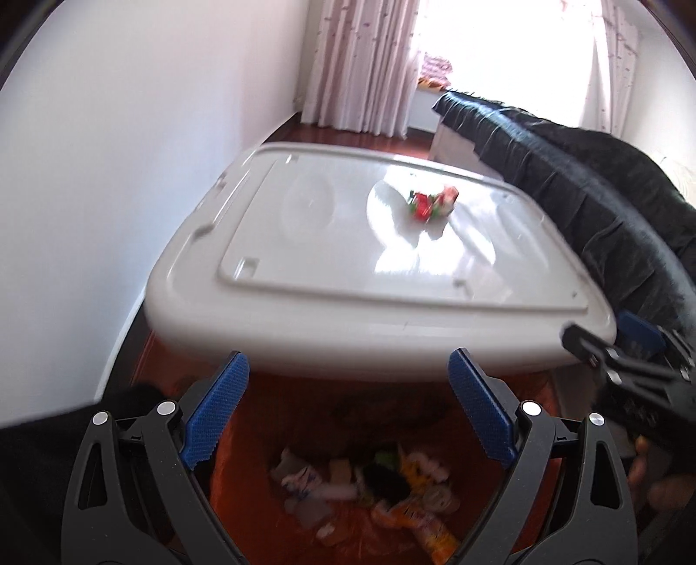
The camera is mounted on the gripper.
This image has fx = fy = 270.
spatial distance pixel (360, 432) to the orange trash bag at (270, 417) ... 13.7 cm.
camera proximity pixel (254, 439) vs the orange trash bag at (270, 417) ... Pixel (254, 439).
front-most of pixel (442, 255), pixel (522, 87) ... Pixel (442, 255).
closer to viewer pixel (435, 480) vs pixel (210, 310) ... Pixel (210, 310).
camera-to-pixel (360, 432) distance ... 35.0 cm.
pixel (509, 237) range from camera ... 37.6 cm.
real distance pixel (442, 255) to pixel (254, 439) ... 30.9 cm.
